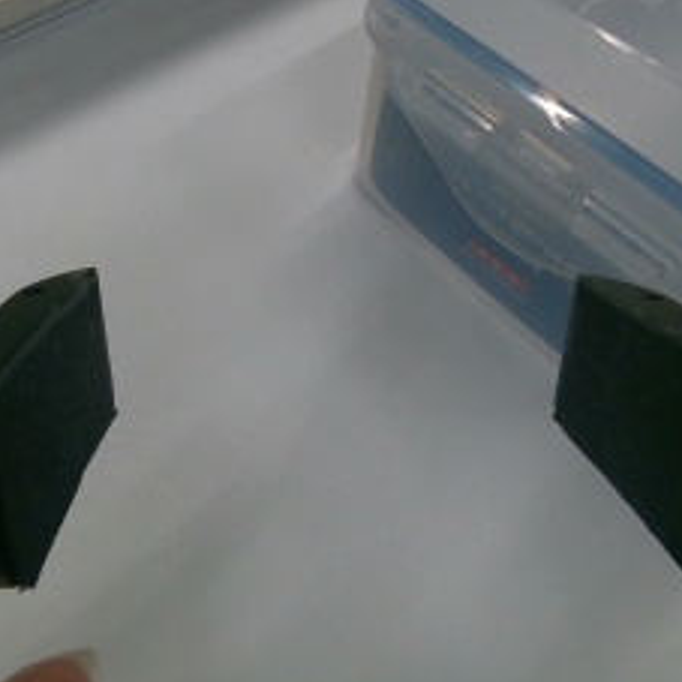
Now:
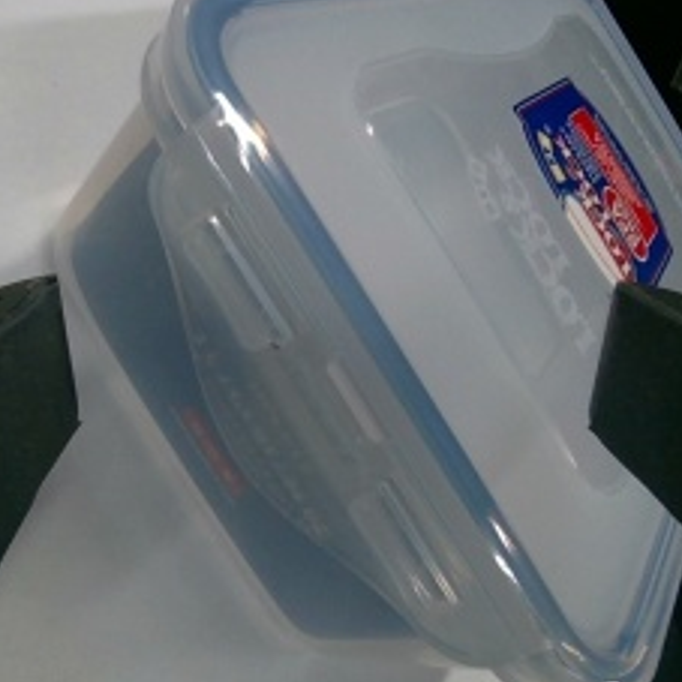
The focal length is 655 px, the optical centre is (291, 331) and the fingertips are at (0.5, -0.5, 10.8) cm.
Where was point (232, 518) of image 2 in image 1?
[530, 314]
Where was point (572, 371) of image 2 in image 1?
out of view
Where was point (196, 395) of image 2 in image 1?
[472, 224]
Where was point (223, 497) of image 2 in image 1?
[517, 299]
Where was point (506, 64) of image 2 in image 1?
out of view
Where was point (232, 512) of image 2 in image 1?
[528, 309]
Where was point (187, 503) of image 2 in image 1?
[497, 320]
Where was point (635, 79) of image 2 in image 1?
out of view
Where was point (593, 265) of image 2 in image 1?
out of view
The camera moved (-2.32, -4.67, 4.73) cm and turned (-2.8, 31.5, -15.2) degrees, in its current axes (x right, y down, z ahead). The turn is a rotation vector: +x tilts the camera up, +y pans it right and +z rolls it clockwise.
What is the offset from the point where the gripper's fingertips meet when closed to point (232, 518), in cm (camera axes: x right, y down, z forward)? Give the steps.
In image 1: (530, 314)
Lens distortion: small
Corrected for the turn = (530, 314) rotated by (2.8, -31.5, 15.2) degrees = (163, 296)
Parallax in y = 296 - 518 = -222 px
Pixels from centre = 296 - 331 = -35 px
Depth = (focal length · move down - pixels from centre · move ahead) / parallax = (655 · (-4.67) - (-35) · 4.73) / (-222) = (-3058.85 - (-165.55)) / (-222) = -2893.3 / (-222) = 13.0 cm
Right of the camera = (x - centre x) · depth / focal length = (232 - 291) · 13.0 / 655 = -1.2 cm
Down from the camera = (y - centre y) · depth / focal length = (518 - 331) · 13.0 / 655 = 3.7 cm
From the fingertips = (right, down, depth) - fingertips = (-1.2, 3.7, 13.0) - (0.5, -0.5, 10.8) = (-1.7, 4.2, 2.2) cm
Would the fingertips close on that exact spot? no
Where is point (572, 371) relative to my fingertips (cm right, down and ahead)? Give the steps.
In image 1: out of view, so can't triangulate
Depth by eye ≈ 10.7 cm
Right of the camera = (x - centre x) · depth / focal length = (572 - 291) · 10.7 / 655 = 4.6 cm
Down from the camera = (y - centre y) · depth / focal length = (371 - 331) · 10.7 / 655 = 0.7 cm
From the fingertips = (right, down, depth) - fingertips = (4.6, 0.7, 10.7) - (0.5, -0.5, 10.8) = (4.1, 1.2, -0.1) cm
Would the fingertips close on that exact spot? maybe
